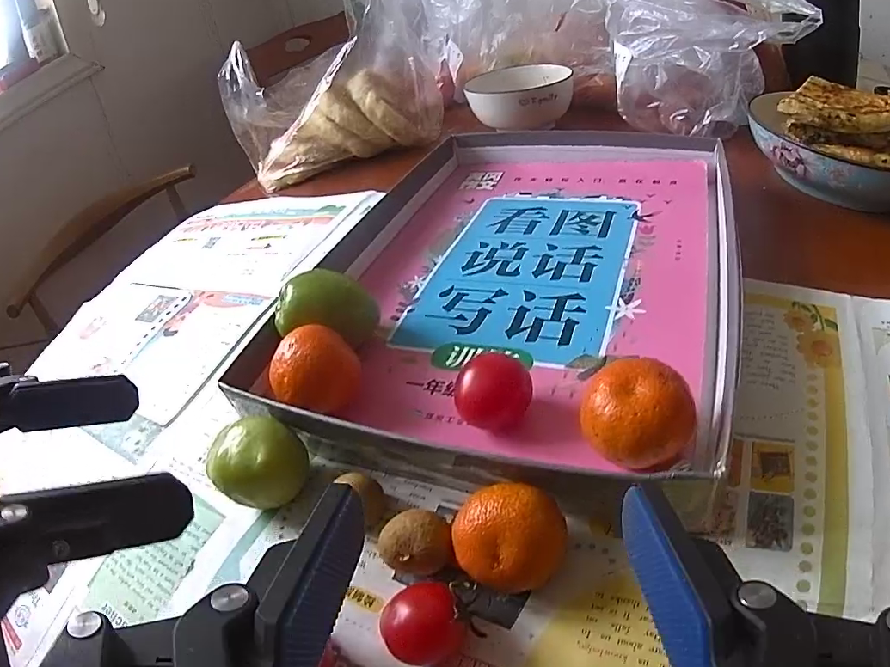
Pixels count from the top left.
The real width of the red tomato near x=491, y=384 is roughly 3 cm.
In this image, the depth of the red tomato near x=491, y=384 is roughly 21 cm.
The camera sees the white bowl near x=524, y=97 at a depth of 46 cm.
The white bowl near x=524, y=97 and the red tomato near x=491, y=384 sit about 36 cm from each other.
